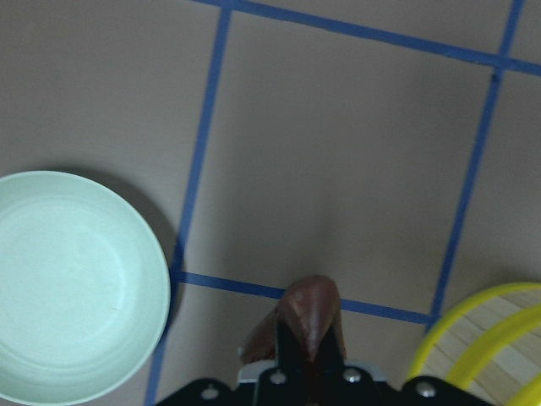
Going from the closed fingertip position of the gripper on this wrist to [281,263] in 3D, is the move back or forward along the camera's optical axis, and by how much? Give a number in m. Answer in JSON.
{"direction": "forward", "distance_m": 0.196}

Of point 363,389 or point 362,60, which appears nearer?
point 363,389

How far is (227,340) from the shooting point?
36.0 cm

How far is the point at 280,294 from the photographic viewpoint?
0.358 m

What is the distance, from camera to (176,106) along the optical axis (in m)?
0.342

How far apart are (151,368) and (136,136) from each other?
212 mm

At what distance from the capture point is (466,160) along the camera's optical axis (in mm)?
354

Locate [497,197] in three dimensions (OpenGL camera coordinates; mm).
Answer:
(205, 4, -358)

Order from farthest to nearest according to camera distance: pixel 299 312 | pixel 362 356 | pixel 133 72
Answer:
pixel 362 356 > pixel 133 72 > pixel 299 312

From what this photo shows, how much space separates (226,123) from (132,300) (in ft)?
0.585

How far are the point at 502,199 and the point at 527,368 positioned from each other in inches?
6.19

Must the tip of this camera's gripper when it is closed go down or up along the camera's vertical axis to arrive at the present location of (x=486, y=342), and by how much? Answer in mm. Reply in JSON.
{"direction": "down", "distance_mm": 49}

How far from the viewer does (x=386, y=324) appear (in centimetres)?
36.4

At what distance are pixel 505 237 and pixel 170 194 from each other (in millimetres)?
309

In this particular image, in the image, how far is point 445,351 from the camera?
12.88 inches

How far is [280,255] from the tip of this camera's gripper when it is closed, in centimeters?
19.5

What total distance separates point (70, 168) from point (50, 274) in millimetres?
96

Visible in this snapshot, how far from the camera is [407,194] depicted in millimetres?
355

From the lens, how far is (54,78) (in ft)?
1.104

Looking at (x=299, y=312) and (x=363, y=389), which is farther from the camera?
(x=299, y=312)

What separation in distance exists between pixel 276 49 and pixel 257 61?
0.020 meters

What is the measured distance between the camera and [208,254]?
35.3cm

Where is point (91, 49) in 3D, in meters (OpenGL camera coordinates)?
(-0.157, 0.132, -0.336)

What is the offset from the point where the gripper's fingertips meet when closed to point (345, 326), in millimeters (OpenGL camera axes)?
(54, -57, -202)

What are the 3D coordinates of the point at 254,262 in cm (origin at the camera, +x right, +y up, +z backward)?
(-1.8, -5.5, -35.5)

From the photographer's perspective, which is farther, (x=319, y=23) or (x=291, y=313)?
(x=319, y=23)

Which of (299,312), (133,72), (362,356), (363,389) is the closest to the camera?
(363,389)
